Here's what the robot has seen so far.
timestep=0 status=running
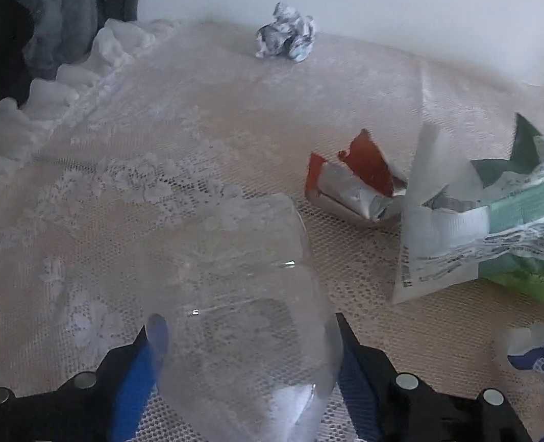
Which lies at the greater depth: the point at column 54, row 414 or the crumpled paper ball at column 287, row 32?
The crumpled paper ball at column 287, row 32.
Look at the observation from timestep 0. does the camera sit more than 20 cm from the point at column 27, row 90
Yes.
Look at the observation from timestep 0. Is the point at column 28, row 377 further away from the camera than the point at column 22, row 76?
No.
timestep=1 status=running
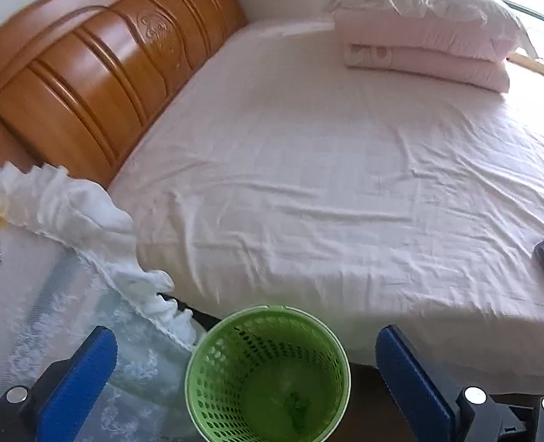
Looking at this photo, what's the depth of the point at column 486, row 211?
Approximately 59.4 cm.
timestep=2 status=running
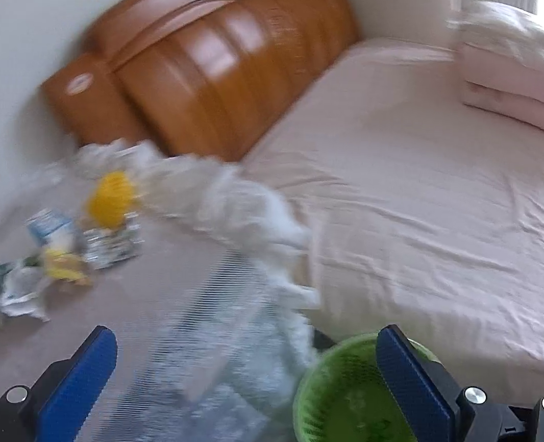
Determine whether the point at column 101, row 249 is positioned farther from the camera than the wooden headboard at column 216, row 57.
No.
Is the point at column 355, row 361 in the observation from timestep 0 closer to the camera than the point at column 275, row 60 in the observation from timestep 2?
Yes.
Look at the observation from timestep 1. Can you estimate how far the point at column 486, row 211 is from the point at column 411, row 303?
Approximately 31.3 cm.
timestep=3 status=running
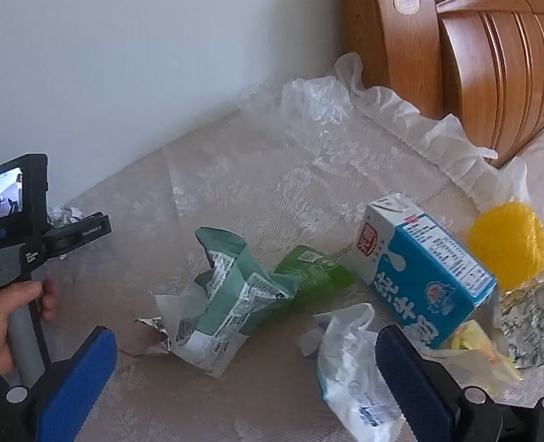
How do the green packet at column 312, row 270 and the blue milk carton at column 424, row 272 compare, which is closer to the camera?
The blue milk carton.
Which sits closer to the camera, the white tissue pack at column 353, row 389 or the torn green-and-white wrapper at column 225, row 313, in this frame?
The white tissue pack.
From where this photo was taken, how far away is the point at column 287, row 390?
Approximately 21.0 cm.
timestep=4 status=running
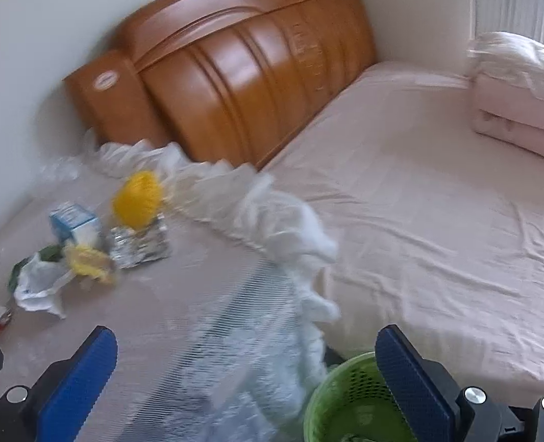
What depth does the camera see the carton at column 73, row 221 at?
Approximately 33.6 cm.
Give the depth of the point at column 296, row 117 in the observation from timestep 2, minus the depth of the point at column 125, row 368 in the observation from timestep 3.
79.8 cm.
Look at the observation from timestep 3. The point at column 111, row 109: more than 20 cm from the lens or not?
Yes.
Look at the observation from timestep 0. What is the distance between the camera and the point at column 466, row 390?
Approximately 11.8 cm.
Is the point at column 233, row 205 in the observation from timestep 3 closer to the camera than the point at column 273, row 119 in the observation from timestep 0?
No.
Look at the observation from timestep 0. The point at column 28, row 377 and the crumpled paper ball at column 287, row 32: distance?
Approximately 33.2 cm.
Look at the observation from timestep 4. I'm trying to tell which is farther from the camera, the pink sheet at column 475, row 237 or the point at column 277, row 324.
The pink sheet at column 475, row 237.
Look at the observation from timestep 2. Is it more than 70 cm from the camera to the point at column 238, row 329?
No.
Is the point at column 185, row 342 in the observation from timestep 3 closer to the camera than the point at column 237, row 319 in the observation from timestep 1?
Yes.
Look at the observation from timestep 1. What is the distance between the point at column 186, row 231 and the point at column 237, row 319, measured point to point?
Approximately 24.6 cm.
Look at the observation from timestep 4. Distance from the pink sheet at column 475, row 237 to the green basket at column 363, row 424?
Approximately 52.5 cm.
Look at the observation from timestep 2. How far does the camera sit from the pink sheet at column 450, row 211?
Approximately 67.2 cm.
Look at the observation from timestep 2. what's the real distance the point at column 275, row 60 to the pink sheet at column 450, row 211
Approximately 71.2 cm.
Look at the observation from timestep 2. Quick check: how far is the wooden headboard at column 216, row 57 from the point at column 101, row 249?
Approximately 64.2 cm.
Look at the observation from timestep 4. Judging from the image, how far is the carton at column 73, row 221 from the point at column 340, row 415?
Approximately 67.5 cm.
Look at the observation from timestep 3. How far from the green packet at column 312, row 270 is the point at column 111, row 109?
Approximately 33.6 cm.
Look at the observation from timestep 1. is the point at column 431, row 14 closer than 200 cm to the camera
Yes.
